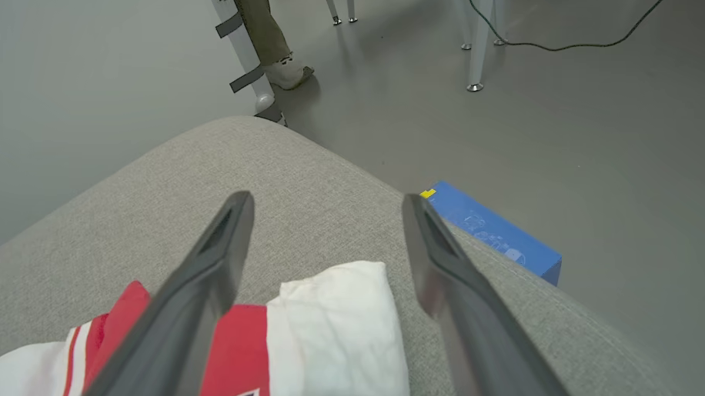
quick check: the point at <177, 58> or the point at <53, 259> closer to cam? point at <53, 259>
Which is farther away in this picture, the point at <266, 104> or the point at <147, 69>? point at <266, 104>
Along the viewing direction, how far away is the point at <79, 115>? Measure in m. 0.511
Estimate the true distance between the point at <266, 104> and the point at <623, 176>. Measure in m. 0.809
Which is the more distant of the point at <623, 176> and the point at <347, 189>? point at <623, 176>
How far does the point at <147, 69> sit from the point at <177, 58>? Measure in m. 0.050
